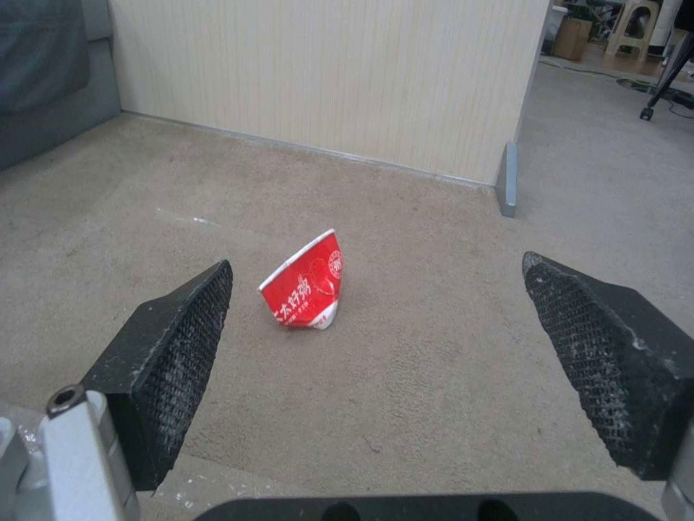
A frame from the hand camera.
### In the actual world, the spot at (311, 239) is how far from the spot at (447, 154) in centimeters? Leave out the unit.
47.7

### From where this photo was taken, how far away is the spot at (274, 430) in centimeters? Leave out the unit.
45.8

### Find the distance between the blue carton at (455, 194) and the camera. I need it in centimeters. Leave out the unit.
Can't see any blue carton.

### At which pixel can you see a carton, and how far away, in centimeters?
(306, 286), 58.2 centimetres

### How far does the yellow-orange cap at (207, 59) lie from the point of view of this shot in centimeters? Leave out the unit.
No yellow-orange cap in view.

